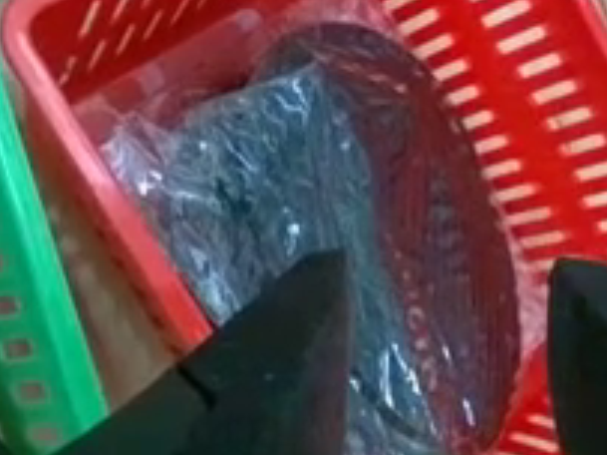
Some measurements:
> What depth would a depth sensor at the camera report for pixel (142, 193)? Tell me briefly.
Close to 161 millimeters.
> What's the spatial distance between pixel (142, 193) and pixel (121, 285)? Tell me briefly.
Looks like 51 millimeters.
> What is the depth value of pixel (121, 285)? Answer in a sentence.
It's about 208 millimeters away.
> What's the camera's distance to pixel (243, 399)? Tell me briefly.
Depth: 72 millimeters.
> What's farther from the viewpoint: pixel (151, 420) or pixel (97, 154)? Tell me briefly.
Pixel (97, 154), by depth.
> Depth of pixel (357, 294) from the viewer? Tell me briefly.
Around 187 millimeters.
